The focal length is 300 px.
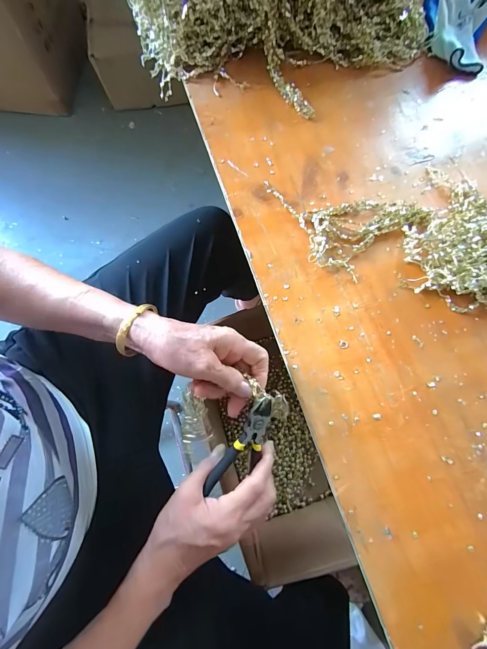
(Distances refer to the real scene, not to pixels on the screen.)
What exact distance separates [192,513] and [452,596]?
24.0cm

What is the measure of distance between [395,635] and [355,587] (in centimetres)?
61.0

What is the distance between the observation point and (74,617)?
1.030 ft

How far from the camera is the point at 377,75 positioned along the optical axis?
0.436m

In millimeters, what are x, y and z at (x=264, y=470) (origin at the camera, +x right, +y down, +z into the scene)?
(21, 143, 301)

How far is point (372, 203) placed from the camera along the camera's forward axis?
0.371 meters

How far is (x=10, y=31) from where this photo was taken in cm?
85.7

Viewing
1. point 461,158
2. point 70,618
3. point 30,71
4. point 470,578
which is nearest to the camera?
point 470,578

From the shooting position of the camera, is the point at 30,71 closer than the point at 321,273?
No

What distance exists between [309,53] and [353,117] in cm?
12.2

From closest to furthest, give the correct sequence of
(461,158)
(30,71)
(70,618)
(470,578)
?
(470,578) → (70,618) → (461,158) → (30,71)

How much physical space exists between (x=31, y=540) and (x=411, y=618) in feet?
1.076

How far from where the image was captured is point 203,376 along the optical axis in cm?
27.4

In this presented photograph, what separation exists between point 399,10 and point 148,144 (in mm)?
1018

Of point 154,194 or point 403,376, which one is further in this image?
point 154,194

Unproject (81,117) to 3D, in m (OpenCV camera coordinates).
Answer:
(-0.622, -0.800, 1.157)

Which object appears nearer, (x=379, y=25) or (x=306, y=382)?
(x=306, y=382)

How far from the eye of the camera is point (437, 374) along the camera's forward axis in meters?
0.322

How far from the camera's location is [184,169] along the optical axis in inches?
44.55

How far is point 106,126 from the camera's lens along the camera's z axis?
1.174 m

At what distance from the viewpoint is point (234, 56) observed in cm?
43.4

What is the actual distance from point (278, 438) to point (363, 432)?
561 millimetres

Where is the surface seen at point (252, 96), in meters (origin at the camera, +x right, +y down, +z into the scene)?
(0.013, -0.325, 0.423)
